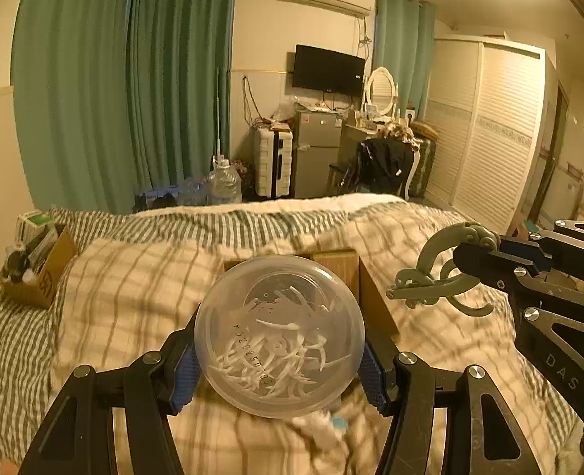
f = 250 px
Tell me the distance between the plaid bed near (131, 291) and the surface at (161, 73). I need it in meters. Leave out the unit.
2.23
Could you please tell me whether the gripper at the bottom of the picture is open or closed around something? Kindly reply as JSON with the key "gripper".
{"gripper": "closed around something"}
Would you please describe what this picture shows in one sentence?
A black gripper holds a clear round container of small white items over a bed with checked covers, with another gripper at the right and curtains, a TV and a white wardrobe in the background.
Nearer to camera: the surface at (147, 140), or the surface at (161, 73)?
surface at (161, 73)
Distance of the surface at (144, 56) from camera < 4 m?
Yes.
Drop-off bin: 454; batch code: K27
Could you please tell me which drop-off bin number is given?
Bin 454
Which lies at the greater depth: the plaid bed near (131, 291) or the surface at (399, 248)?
surface at (399, 248)
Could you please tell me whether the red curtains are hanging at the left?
The curtains there are green.
